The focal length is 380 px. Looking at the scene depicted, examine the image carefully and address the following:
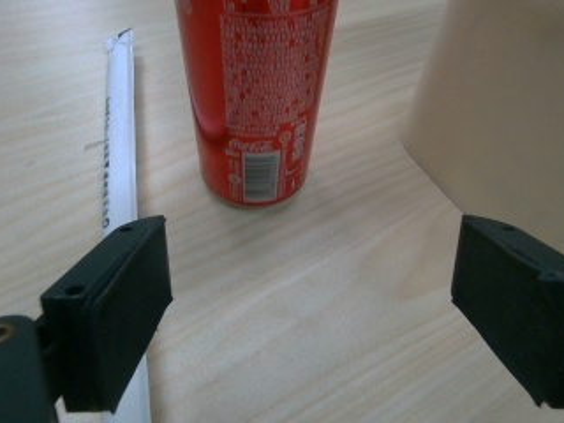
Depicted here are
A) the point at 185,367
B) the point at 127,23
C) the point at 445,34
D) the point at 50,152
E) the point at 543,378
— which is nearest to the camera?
the point at 543,378

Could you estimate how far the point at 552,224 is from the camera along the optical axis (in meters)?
0.16

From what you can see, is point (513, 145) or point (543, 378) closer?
point (543, 378)

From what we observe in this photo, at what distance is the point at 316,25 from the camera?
0.13 metres

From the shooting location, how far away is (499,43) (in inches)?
5.83

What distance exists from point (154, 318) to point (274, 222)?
0.11 meters

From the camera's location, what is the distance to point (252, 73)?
13.7cm

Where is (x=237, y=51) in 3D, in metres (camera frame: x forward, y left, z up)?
(0.131, 0.015, 0.055)

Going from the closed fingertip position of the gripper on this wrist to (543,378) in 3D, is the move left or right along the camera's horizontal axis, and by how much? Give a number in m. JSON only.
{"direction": "right", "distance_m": 0.038}

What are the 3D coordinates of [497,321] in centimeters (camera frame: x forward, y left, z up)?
(8.1, -4.6, -2.3)

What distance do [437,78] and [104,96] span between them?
193 millimetres

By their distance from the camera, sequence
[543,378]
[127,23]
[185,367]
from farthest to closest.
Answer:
[127,23]
[185,367]
[543,378]

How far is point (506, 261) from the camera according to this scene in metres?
0.08

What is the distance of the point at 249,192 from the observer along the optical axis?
0.598ft

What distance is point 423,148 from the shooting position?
21.1 centimetres

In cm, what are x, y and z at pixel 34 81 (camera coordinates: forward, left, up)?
(24.0, 15.6, 8.2)

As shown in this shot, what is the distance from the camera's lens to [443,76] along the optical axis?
0.596 ft

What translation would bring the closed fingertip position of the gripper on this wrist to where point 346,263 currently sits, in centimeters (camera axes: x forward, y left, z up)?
(6.7, -2.0, -1.7)

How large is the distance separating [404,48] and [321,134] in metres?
0.12

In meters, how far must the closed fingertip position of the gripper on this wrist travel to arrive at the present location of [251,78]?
0.07

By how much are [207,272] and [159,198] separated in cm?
5.0

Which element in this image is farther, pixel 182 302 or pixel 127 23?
pixel 127 23

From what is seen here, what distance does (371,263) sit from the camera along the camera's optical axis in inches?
7.14

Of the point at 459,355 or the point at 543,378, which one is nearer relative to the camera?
the point at 543,378

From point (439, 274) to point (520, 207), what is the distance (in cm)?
4.6

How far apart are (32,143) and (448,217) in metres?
0.23

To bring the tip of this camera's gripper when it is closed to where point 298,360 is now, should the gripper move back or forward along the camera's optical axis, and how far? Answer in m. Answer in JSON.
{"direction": "forward", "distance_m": 0.040}
